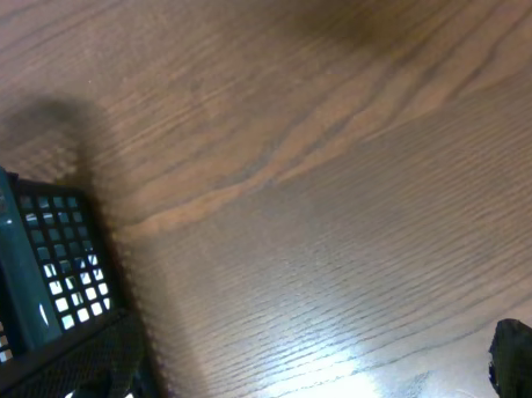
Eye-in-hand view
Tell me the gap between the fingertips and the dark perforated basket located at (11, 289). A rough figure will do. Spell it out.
Three hundred forty-four millimetres.
